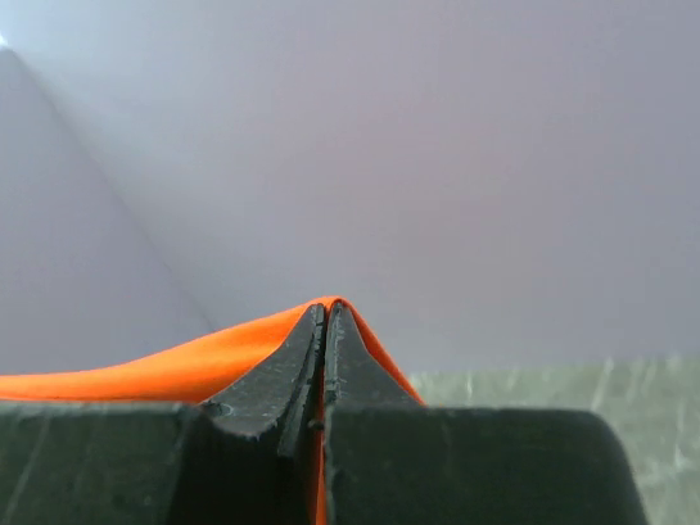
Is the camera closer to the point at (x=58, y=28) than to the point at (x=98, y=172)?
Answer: Yes.
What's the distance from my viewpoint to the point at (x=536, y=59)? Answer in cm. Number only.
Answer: 61.0
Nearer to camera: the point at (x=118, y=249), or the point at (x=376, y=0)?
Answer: point at (x=376, y=0)
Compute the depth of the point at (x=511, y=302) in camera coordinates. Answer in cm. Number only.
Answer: 84.9
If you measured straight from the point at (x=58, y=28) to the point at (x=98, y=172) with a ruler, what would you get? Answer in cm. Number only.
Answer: 28.3
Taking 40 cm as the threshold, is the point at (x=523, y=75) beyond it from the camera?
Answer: Yes.
